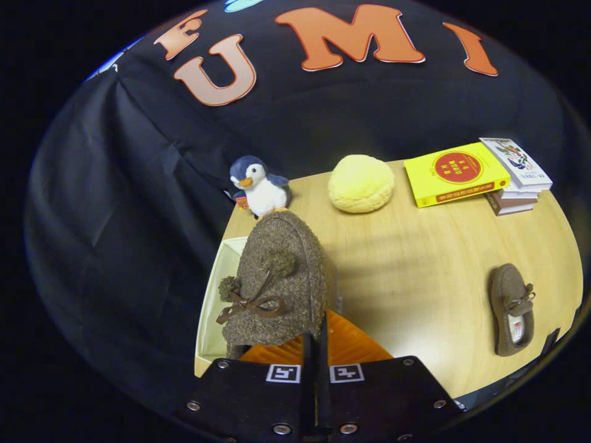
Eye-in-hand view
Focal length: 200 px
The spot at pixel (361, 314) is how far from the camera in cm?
Approx. 33.4 cm
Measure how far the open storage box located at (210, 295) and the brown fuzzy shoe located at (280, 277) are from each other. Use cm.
Approx. 24.2 cm
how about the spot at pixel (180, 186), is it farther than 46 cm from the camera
Yes
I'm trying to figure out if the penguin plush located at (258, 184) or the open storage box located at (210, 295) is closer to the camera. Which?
The open storage box
